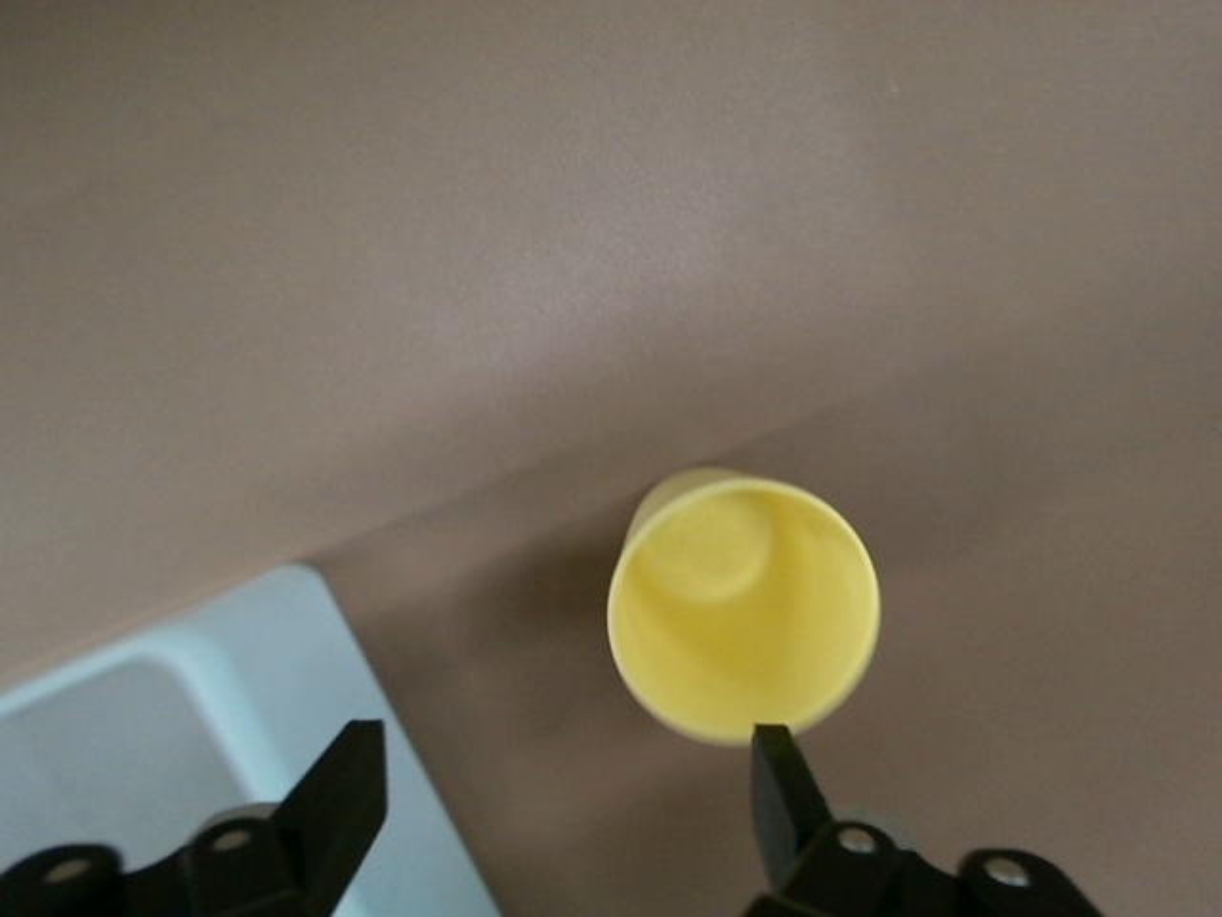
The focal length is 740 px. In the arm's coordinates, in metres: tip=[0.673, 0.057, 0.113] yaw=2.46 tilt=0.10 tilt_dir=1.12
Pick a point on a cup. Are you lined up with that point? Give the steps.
Cup: at (745, 583)
Where the gripper would land: (582, 566)
Offset right in the picture ≈ 0.063 m
Offset up in the picture ≈ -0.008 m
Picture right, in the arm's axes = (cos(yaw), sin(yaw)) = (cos(2.46), sin(2.46)) = (-0.777, 0.630)
Picture up, in the arm's axes = (-sin(yaw), cos(yaw)) = (-0.630, -0.777)
Move = offset right × picture right + offset up × picture up = 0.063 × (-0.777, 0.630) + (-0.008) × (-0.630, -0.777) = (-0.044, 0.046) m
Goal = tip + move = (0.673, 0.057) + (-0.044, 0.046) = (0.629, 0.103) m
Length of the move = √((-0.044)² + 0.046²) = 0.064 m
Lined up (within 0.02 m)? 0.064 ≥ 0.02, so no
